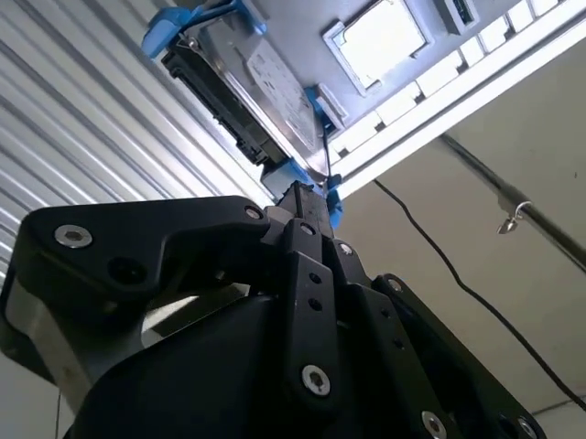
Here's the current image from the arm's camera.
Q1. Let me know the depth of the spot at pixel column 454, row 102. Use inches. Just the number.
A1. 12.3

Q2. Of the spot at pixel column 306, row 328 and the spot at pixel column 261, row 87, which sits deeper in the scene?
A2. spot at pixel column 261, row 87

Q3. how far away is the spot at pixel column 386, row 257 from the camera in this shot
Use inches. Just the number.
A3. 57.7

